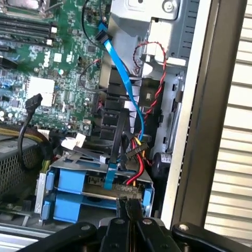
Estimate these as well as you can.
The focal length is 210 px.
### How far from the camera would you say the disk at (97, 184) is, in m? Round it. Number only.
0.22

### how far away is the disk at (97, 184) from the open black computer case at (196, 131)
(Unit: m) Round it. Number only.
0.12

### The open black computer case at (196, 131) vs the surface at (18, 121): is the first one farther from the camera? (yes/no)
no

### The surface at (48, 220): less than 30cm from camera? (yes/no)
yes

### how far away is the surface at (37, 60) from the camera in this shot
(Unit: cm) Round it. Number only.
34

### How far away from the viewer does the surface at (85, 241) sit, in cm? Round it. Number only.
8

